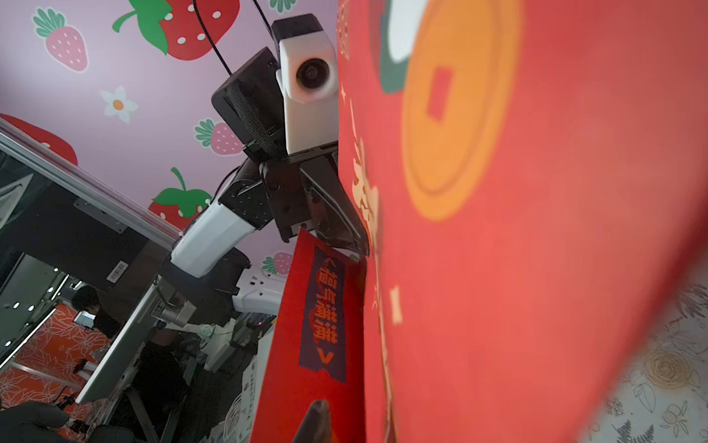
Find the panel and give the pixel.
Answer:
[567, 195]

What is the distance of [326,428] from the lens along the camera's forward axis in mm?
86

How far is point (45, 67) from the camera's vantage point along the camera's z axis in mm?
638

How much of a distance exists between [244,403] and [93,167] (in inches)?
26.13

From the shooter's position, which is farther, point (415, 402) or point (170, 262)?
point (170, 262)

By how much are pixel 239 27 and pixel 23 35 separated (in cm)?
36.7

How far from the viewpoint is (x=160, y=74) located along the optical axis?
0.67m

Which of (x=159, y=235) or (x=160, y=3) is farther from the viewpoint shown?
(x=159, y=235)

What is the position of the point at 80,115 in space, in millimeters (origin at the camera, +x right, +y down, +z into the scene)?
(-529, -191, 674)

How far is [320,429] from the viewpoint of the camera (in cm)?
8.2

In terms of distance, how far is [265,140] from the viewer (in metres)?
0.30

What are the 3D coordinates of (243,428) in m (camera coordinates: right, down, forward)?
(-0.292, 0.513, 0.888)

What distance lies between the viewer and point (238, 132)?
0.32 metres

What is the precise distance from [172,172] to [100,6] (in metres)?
0.29

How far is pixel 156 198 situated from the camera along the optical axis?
29.75 inches

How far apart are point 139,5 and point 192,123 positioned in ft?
0.65

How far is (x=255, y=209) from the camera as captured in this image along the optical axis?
15.75 inches

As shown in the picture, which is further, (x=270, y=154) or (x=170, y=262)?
(x=170, y=262)
